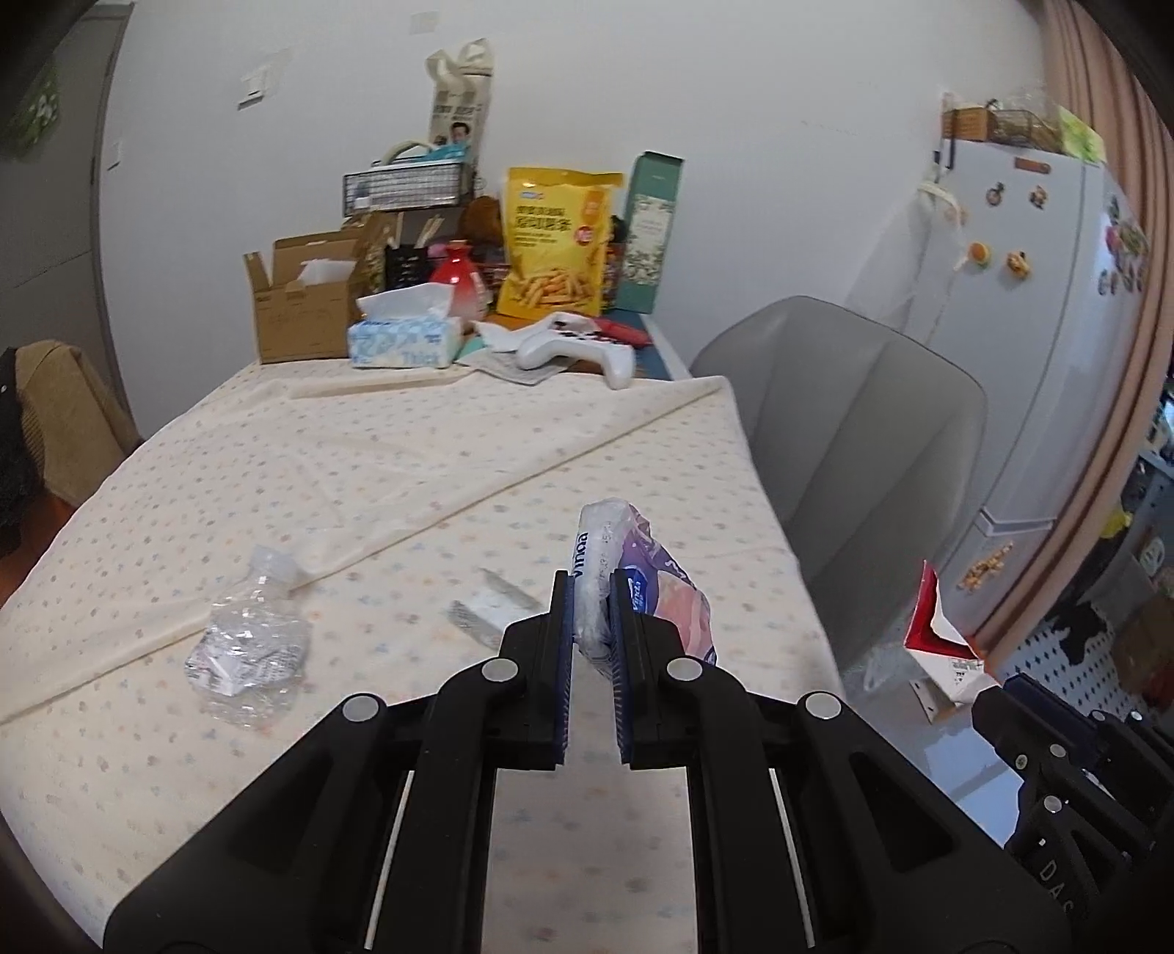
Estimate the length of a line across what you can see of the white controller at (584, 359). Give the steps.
Actual size ≈ 15.3 cm
Edges: (517, 347), (634, 369)
Apparent size = sqrt((634 - 517)^2 + (369 - 347)^2) = 119 px
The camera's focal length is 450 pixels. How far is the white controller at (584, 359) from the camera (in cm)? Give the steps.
Distance from the camera = focal length * actual size / apparent size = 450 * 15.3 / 119 = 57.9 cm
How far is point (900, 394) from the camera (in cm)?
49.5
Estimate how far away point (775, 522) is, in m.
0.376
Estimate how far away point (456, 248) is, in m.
0.620
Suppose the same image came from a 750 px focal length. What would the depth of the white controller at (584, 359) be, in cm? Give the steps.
Distance from the camera = focal length * actual size / apparent size = 750 * 15.3 / 119 = 96.4 cm
